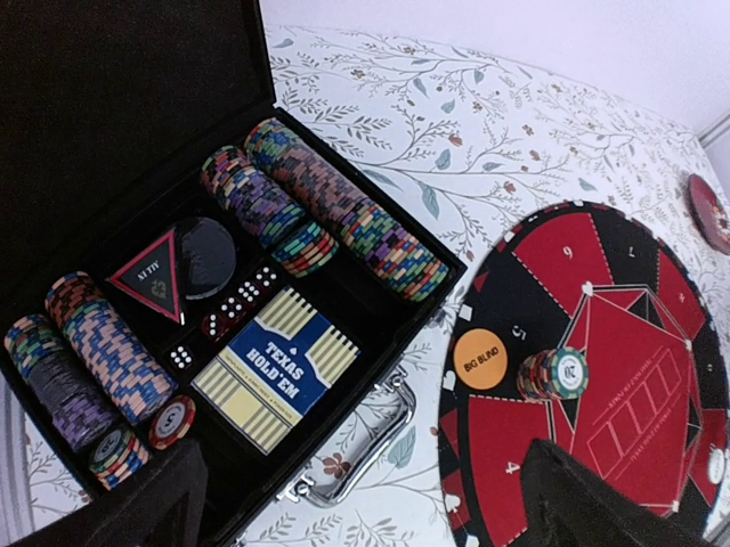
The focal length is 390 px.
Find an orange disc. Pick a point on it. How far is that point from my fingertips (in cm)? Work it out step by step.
Where the fingertips would meet: pixel (363, 465), depth: about 9.4 cm
Orange disc: pixel (480, 353), depth: about 29.3 cm
Ahead = object depth - fingertip depth = 29.3 - 9.4 = 19.9 cm
Right of the fingertips: about 9.4 cm
Down from the fingertips: about 1.6 cm
Distance = sqrt(ahead^2 + right^2 + down^2) = sqrt(19.9^2 + 9.4^2 + 1.6^2) = 22.1 cm
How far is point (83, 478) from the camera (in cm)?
17.0
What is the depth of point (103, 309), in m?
0.20
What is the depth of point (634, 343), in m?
0.34
